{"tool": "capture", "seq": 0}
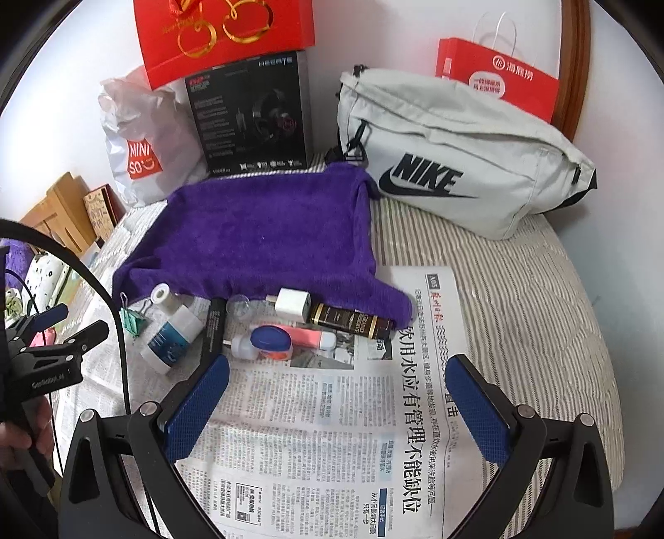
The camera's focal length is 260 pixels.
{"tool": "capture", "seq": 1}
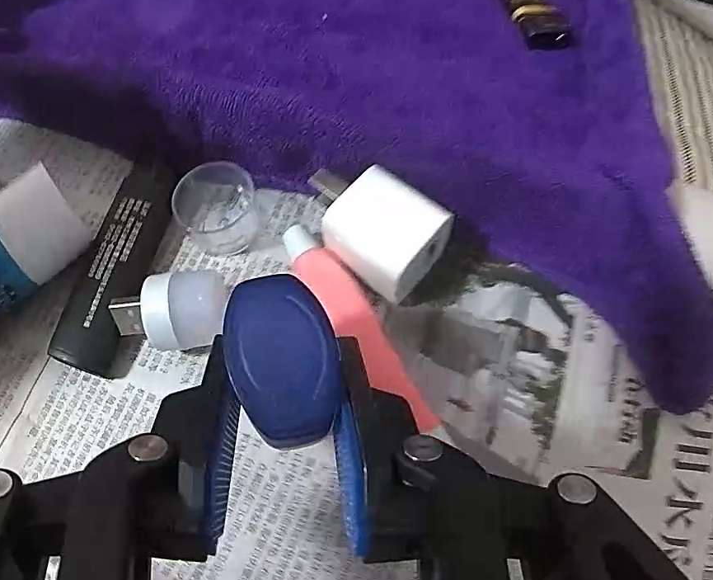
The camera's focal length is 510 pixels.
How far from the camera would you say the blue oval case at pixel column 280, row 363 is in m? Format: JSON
{"estimate_m": 0.100}
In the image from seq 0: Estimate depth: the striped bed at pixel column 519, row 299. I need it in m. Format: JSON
{"estimate_m": 0.262}
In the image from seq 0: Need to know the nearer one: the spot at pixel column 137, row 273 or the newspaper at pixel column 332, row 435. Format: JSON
{"estimate": "newspaper at pixel column 332, row 435"}
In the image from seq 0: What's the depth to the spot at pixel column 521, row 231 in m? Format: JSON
{"estimate_m": 0.340}
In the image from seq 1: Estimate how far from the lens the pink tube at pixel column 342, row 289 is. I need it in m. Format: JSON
{"estimate_m": 0.145}
